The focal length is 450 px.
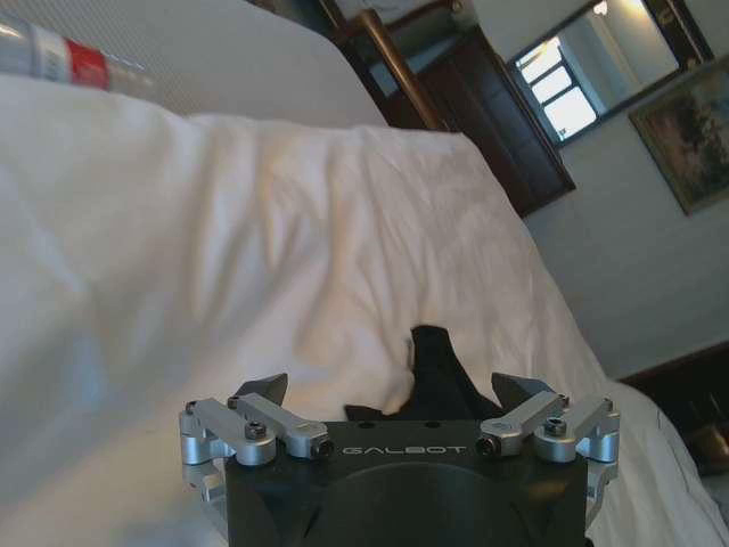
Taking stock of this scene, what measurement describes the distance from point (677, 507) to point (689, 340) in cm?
276.7

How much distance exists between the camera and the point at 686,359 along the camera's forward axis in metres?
3.227

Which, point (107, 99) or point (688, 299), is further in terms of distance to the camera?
point (688, 299)

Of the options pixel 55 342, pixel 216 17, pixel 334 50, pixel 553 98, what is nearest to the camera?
pixel 55 342

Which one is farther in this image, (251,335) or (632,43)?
(632,43)

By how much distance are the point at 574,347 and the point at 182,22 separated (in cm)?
103.1

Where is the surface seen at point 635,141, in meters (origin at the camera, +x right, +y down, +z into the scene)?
(1.793, -0.926, 2.992)

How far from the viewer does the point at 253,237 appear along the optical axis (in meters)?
0.266

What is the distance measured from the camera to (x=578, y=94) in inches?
117.64

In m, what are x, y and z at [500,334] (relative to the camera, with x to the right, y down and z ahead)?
(0.182, 0.074, 0.615)

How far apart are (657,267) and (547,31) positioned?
179.6cm

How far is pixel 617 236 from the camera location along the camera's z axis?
3201mm

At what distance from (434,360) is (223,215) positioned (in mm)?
214

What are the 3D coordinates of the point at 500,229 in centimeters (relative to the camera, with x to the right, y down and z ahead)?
(30.4, -11.5, 102.5)

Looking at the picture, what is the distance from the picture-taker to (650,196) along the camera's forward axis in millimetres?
3063

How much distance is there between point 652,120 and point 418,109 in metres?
2.260

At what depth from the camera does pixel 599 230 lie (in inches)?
126.99

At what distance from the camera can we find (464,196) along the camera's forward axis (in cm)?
93.2

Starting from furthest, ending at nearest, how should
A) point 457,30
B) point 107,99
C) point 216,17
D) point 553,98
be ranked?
point 553,98, point 457,30, point 216,17, point 107,99

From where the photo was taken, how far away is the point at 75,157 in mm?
177

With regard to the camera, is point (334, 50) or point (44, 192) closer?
point (44, 192)

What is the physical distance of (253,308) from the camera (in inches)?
10.24

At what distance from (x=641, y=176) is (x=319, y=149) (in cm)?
328.6
